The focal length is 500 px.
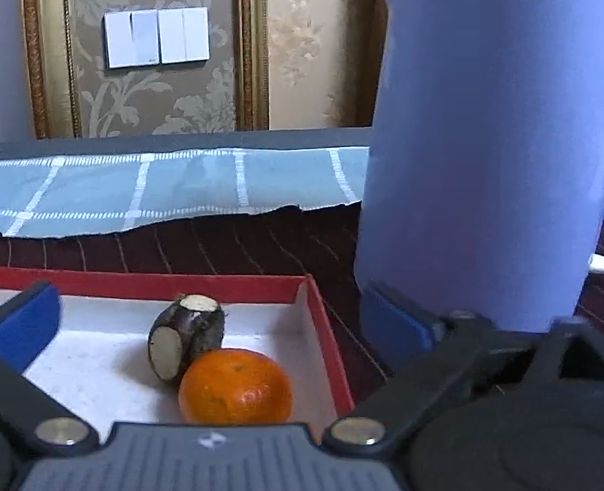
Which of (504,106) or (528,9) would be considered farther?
(504,106)

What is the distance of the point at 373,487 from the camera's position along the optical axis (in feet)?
0.177

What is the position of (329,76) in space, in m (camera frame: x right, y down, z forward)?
(0.061, -0.339, 0.990)

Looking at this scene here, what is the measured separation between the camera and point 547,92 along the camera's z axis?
0.203 meters

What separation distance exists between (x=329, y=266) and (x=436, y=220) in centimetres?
9.6

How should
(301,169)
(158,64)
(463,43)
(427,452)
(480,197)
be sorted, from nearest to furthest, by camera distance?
(427,452) → (463,43) → (480,197) → (301,169) → (158,64)

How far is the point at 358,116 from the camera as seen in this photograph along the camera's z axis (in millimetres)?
1059

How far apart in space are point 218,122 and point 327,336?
717 mm

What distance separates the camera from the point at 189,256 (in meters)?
0.322

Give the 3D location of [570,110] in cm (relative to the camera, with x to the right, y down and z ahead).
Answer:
(12.8, -5.6, 20.8)

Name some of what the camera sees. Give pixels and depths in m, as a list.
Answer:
- tall blue kettle (491, 106): 0.212 m
- teal checked cloth (91, 188): 0.414 m
- switch panel (157, 36): 0.743 m
- dark peeled fruit (186, 334): 0.201 m

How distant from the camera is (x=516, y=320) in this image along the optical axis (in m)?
0.248

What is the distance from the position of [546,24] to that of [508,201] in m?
0.082

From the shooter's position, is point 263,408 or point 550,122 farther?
point 550,122

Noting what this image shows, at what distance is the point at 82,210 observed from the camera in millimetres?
383

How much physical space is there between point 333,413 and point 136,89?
0.721m

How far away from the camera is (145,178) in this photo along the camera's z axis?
0.436 m

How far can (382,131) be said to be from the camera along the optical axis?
26.9 cm
